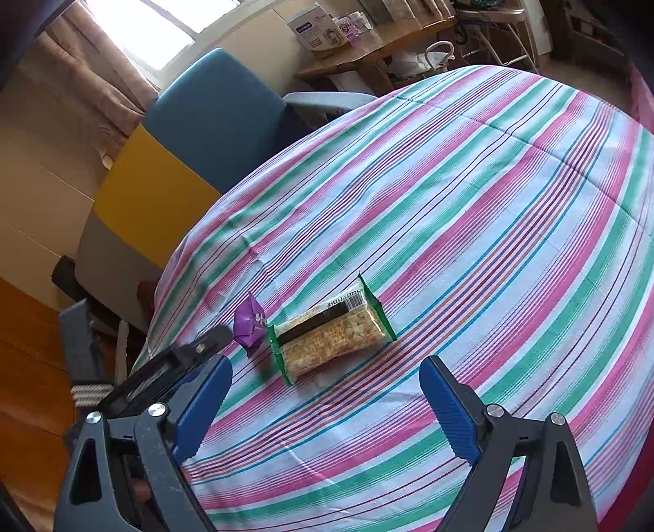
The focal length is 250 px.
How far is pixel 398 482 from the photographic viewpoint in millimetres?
136

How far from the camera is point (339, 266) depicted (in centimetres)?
25.1

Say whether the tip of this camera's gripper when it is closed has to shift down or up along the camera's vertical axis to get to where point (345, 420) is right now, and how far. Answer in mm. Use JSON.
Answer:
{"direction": "down", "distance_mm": 73}

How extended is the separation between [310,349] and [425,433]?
0.371 ft

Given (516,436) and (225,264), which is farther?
(225,264)

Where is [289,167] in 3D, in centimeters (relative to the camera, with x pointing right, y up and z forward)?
(-5.5, 17.8, 35.4)

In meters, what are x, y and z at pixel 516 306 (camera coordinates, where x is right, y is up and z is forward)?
(0.138, -0.016, 0.144)

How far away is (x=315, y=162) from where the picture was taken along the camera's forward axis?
13.62 inches

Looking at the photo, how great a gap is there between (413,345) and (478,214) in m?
0.128

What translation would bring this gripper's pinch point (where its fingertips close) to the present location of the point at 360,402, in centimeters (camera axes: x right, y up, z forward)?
(2.7, -5.7, 5.4)

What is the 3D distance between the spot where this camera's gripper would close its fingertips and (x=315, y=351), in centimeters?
7.2

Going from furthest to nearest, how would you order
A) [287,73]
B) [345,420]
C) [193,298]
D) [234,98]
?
[287,73] → [234,98] → [193,298] → [345,420]

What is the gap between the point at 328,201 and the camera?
0.990ft

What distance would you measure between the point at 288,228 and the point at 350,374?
0.679ft

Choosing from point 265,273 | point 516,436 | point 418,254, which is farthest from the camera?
point 265,273

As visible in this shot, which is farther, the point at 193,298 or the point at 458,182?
the point at 193,298

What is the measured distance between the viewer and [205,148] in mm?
674

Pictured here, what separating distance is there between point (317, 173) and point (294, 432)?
325mm

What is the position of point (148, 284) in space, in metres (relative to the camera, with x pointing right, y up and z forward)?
(-0.700, -0.001, 0.823)

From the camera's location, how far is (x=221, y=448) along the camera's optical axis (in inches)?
9.39

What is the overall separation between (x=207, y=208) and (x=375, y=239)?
0.749m

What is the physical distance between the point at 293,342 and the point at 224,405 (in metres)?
0.148

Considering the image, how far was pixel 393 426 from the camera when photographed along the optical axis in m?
0.160

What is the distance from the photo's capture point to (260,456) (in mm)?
208

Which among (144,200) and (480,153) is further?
(144,200)

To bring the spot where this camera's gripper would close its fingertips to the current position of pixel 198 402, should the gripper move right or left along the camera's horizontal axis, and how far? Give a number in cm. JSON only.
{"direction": "left", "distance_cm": 4.7}

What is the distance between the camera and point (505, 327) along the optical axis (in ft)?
0.470
